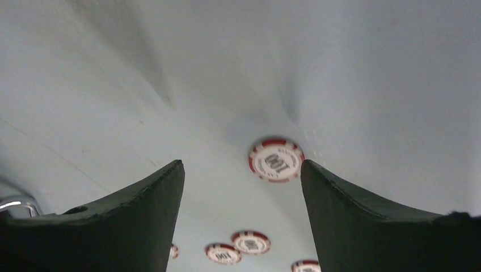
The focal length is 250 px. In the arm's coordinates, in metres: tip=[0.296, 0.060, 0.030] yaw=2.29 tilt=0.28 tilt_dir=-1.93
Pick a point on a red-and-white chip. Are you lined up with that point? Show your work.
Red-and-white chip: pixel (276, 157)
Going straight down, the gripper lands at: (246, 139)
Error right in the picture ≈ 0.022 m
Error up in the picture ≈ -0.015 m
Picture right, in the arm's axes = (cos(yaw), sin(yaw)) = (cos(2.29), sin(2.29)) = (-0.659, 0.752)
Picture up, in the arm's axes = (-sin(yaw), cos(yaw)) = (-0.752, -0.659)
Move = error right × picture right + error up × picture up = 0.022 × (-0.659, 0.752) + (-0.015) × (-0.752, -0.659) = (-0.003, 0.026) m
New position = tip + move = (0.296, 0.060) + (-0.003, 0.026) = (0.293, 0.086) m
Length of the move = √((-0.003)² + 0.026²) = 0.026 m
Lined up (within 0.02 m)? 0.026 ≥ 0.02, so no
